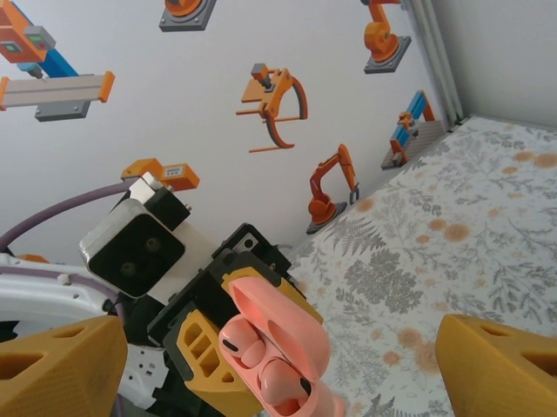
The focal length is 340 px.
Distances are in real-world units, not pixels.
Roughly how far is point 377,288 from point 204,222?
39.2cm

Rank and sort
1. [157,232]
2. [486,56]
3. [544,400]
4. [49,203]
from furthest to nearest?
1. [486,56]
2. [49,203]
3. [157,232]
4. [544,400]

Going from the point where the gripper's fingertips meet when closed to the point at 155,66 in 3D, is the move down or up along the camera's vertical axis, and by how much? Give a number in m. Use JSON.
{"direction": "up", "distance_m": 0.289}

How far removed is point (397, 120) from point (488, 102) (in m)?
0.205

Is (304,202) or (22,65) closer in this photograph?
(22,65)

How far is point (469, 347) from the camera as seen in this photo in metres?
0.080

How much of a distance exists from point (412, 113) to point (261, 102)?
0.378 meters

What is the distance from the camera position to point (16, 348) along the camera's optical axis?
0.073 metres

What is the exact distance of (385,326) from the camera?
0.522m

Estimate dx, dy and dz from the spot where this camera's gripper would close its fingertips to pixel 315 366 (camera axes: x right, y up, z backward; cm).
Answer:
(1.2, -2.3, -2.9)

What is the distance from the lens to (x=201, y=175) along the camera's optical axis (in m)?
0.719

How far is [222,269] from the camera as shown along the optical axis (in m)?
0.203

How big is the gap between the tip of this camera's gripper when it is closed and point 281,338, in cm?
4.4

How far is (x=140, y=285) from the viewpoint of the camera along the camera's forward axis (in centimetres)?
19.3

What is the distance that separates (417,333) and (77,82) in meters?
0.682

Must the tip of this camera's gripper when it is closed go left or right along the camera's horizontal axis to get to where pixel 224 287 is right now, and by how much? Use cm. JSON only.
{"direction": "left", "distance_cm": 3.1}

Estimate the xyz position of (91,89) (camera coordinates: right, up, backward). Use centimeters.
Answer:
(-32.9, 20.8, -59.6)

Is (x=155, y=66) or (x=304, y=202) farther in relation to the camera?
(x=304, y=202)

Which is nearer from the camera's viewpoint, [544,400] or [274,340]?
[544,400]

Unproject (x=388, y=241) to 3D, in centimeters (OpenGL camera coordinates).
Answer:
(20.5, -6.4, -64.4)

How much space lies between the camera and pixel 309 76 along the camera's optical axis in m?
0.711

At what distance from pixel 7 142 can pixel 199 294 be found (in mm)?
592

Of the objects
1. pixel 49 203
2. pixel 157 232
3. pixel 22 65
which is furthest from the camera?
pixel 49 203

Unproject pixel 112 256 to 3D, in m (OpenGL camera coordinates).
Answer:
(-0.086, -0.025, -0.176)

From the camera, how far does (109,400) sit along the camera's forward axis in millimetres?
87

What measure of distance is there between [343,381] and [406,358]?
0.096 metres

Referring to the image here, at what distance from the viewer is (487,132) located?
719 mm
